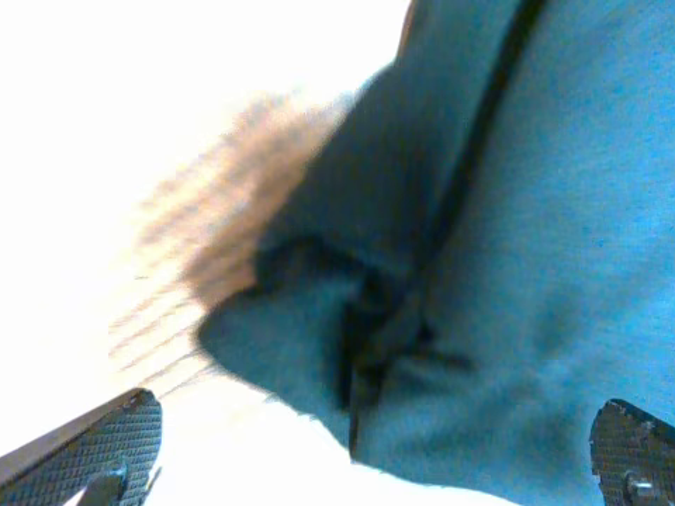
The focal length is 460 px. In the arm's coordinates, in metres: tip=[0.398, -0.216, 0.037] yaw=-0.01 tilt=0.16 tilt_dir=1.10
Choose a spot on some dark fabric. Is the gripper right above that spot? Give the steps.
Dark fabric: at (549, 260)
Where the gripper would land: (367, 330)
Gap right in the picture ≈ 0.052 m
Gap up in the picture ≈ 0.020 m
Picture right, in the arm's axes = (cos(yaw), sin(yaw)) = (cos(-0.01), sin(-0.01)) = (1.000, -0.010)
Picture up, in the arm's axes = (-sin(yaw), cos(yaw)) = (0.010, 1.000)
Move = gap right × picture right + gap up × picture up = 0.052 × (1.000, -0.010) + 0.020 × (0.010, 1.000) = (0.052, 0.019) m
New position = tip + move = (0.398, -0.216) + (0.052, 0.019) = (0.450, -0.197) m
Distance to move = √(0.052² + 0.019²) = 0.055 m
Lined up (within 0.02 m)? 0.055 ≥ 0.02, so no
